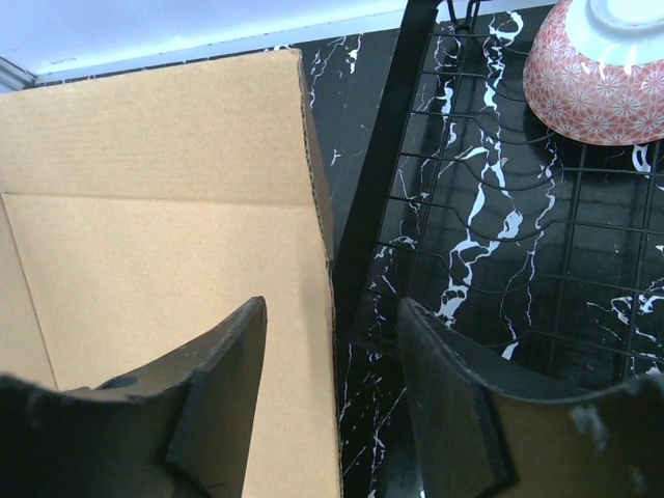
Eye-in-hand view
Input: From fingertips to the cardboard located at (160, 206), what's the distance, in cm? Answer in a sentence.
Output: The straight-line distance between the gripper tips and the cardboard located at (160, 206) is 11.4 cm.
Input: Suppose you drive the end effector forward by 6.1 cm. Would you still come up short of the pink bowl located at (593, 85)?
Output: yes
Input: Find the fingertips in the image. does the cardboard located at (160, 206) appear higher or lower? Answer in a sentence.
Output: The cardboard located at (160, 206) is higher in the image.
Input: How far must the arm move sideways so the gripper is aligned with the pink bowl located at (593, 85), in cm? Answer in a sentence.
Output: For the fingers to line up with the pink bowl located at (593, 85), the hand should shift 14.8 cm right.
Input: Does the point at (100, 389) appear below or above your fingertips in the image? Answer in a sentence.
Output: The point at (100, 389) appears below the fingertips in the image.
